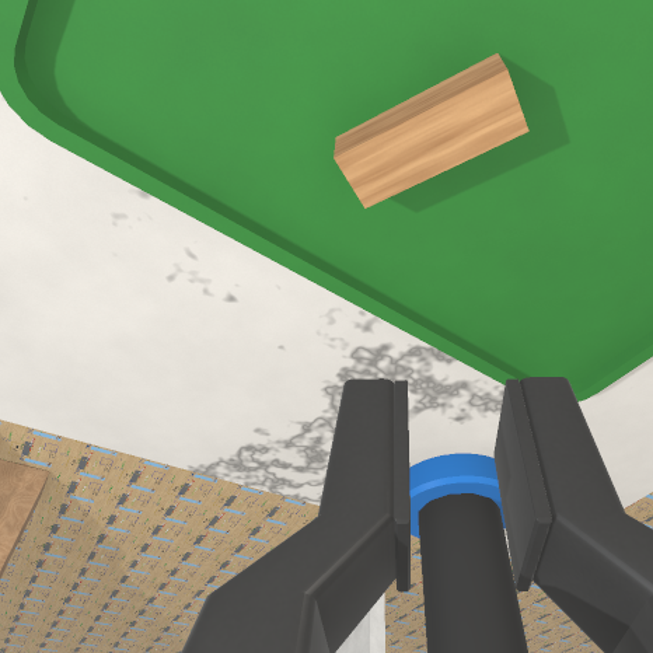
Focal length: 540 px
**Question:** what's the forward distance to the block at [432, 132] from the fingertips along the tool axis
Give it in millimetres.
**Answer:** 119 mm

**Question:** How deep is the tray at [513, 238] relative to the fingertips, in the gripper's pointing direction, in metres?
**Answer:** 0.141 m

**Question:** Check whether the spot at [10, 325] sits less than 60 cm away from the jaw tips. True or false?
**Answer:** true

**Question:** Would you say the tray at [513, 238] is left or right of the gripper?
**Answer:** right

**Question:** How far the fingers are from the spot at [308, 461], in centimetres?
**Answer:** 27.4 cm

